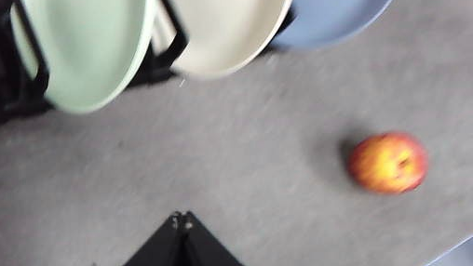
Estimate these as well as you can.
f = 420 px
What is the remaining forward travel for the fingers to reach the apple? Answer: That'd be 31.3 centimeters.
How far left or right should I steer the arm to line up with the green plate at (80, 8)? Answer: 9.1 centimeters left, roughly.
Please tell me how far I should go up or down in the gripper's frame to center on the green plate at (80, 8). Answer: You'd move 4.9 centimeters up.
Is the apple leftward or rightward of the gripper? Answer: right
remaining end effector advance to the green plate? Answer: Close to 29.0 centimeters.
